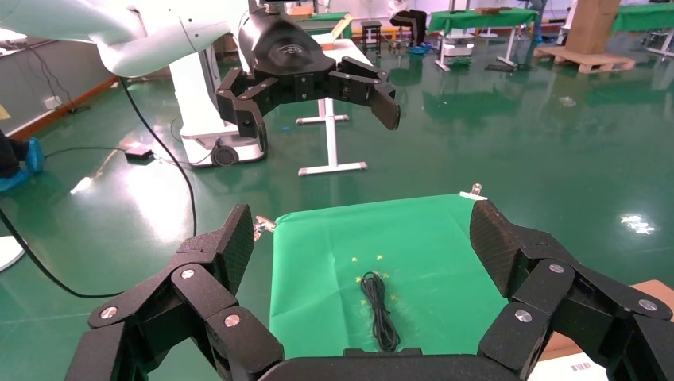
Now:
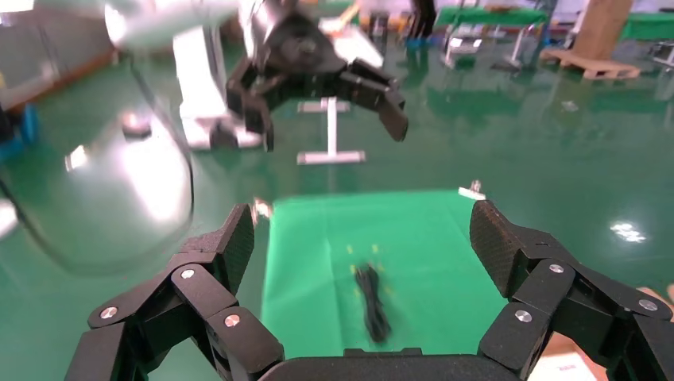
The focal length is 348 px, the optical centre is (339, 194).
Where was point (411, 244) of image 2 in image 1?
[415, 249]
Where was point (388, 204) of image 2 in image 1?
[389, 211]
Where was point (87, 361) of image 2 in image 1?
on the gripper
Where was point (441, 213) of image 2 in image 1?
[443, 216]
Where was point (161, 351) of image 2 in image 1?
on the gripper
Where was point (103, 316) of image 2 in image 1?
on the gripper
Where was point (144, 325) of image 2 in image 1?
on the gripper
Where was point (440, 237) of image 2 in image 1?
[444, 241]
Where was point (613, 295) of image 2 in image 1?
on the gripper
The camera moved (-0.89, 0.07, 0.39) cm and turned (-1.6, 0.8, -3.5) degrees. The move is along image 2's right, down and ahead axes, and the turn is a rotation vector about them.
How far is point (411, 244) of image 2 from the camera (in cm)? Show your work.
Same point in image 1: (415, 249)
Lens distortion: small
With the camera's turn undone = (415, 249) rotated by (1.6, -0.8, 3.5) degrees = (406, 243)
Parallax in x = 406 - 411 = -5 px, too small to triangulate
Depth by eye ~ 73.9 cm
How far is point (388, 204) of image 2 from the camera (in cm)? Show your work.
Same point in image 1: (389, 211)
Lens distortion: small
With the camera's turn undone = (389, 211) rotated by (1.6, -0.8, 3.5) degrees = (383, 204)
Parallax in x = 383 - 388 = -5 px, too small to triangulate
Depth by eye ~ 82.8 cm
